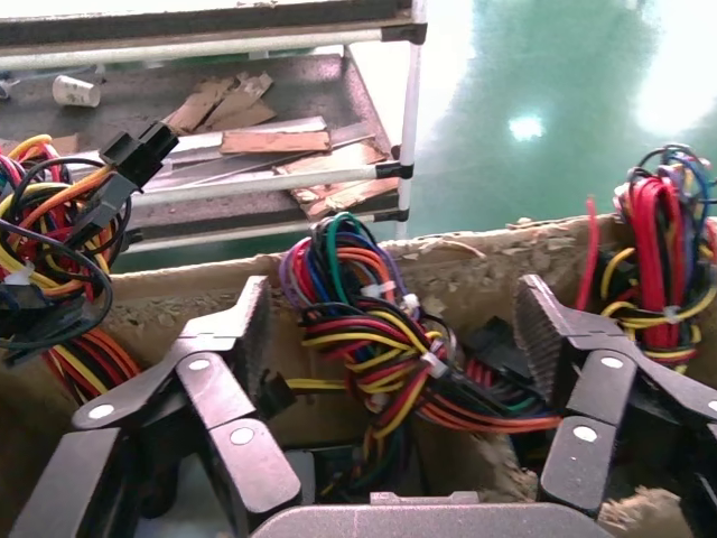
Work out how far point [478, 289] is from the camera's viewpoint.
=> Roughly 19.6 cm.
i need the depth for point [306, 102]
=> Roughly 124.9 cm.
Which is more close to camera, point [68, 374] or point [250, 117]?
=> Point [68, 374].
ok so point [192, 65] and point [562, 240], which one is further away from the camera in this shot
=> Point [192, 65].
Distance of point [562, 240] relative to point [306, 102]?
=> Roughly 115.6 cm.
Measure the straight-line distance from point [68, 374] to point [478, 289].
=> Roughly 15.8 cm.
